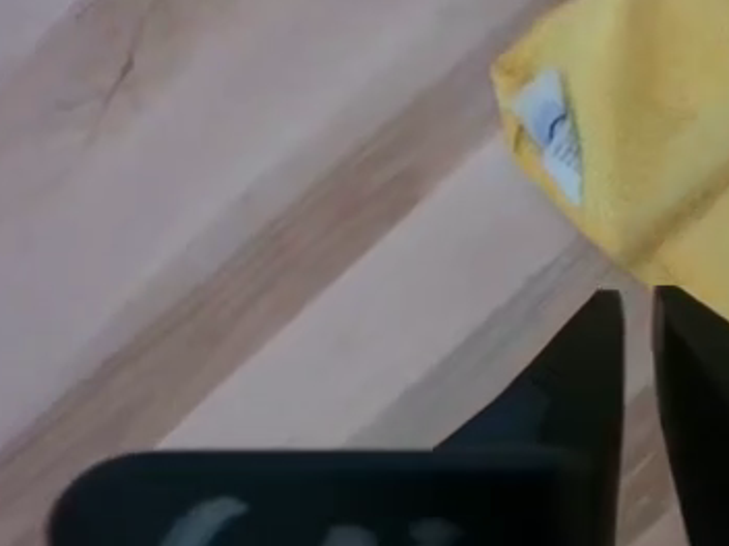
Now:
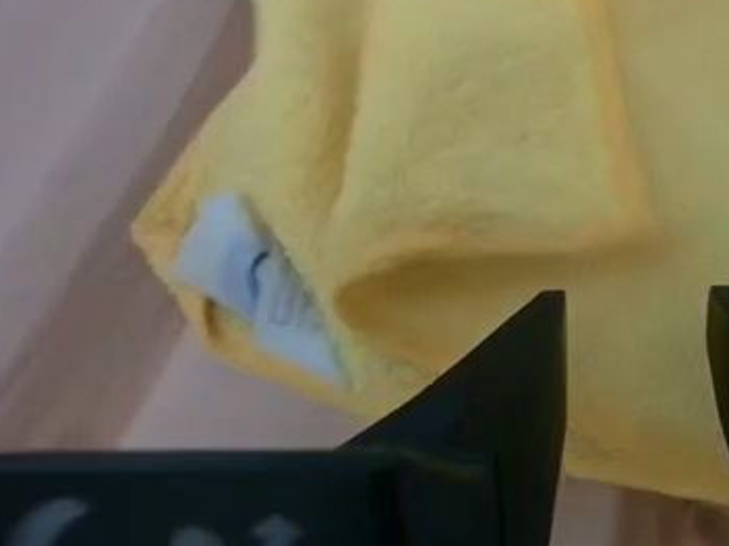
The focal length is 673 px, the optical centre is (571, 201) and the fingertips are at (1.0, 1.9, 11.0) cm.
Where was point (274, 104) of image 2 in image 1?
[603, 30]
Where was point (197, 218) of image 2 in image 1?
[532, 78]
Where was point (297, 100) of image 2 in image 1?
[617, 35]
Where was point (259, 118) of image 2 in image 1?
[590, 35]
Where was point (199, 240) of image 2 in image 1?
[529, 93]
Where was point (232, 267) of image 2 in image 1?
[543, 117]
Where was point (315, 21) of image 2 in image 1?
out of view
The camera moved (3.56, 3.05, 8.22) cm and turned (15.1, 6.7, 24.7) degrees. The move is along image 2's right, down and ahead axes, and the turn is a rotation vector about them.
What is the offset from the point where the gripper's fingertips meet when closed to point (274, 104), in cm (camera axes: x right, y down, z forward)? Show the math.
In image 1: (603, 30)
Lens distortion: small
Corrected for the turn = (603, 30) rotated by (-15.1, -6.7, -24.7) degrees = (491, 224)
Disparity in x = 491 − 274 = 217 px
Pixels from centre = 491 − 571 = -80 px
Depth = (focal length × move right − pixels from centre × move ahead) ÷ disparity = (673 × 3.56 − (-80) × 8.22) ÷ 217 = (2395.88 − (-657.6)) ÷ 217 = 3053.48 ÷ 217 = 14.1 cm
Right of the camera = (x − centre x) × depth ÷ focal length = (274 − 571) × 14.1 ÷ 673 = -6.2 cm
Down from the camera = (y − centre y) × depth ÷ focal length = (104 − 201) × 14.1 ÷ 673 = -2.0 cm
From the fingertips = (right, down, depth) − fingertips = (-6.2, -2.0, 14.1) − (1.0, 1.9, 11.0) = (-7.2, -3.9, 3.1) cm
Between the fingers? no
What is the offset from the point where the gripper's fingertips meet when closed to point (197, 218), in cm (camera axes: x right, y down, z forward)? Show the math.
In image 1: (532, 78)
Lens distortion: small
Corrected for the turn = (532, 78) rotated by (-15.1, -6.7, -24.7) degrees = (444, 296)
Disparity in x = 444 − 197 = 247 px
Pixels from centre = 444 − 571 = -127 px
Depth = (focal length × move right − pixels from centre × move ahead) ÷ disparity = (673 × 3.56 − (-127) × 8.22) ÷ 247 = (2395.88 − (-1043.94)) ÷ 247 = 3439.82 ÷ 247 = 13.9 cm
Right of the camera = (x − centre x) × depth ÷ focal length = (197 − 571) × 13.9 ÷ 673 = -7.7 cm
Down from the camera = (y − centre y) × depth ÷ focal length = (218 − 201) × 13.9 ÷ 673 = 0.4 cm
From the fingertips = (right, down, depth) − fingertips = (-7.7, 0.4, 13.9) − (1.0, 1.9, 11.0) = (-8.7, -1.5, 2.9) cm
Between the fingers? no
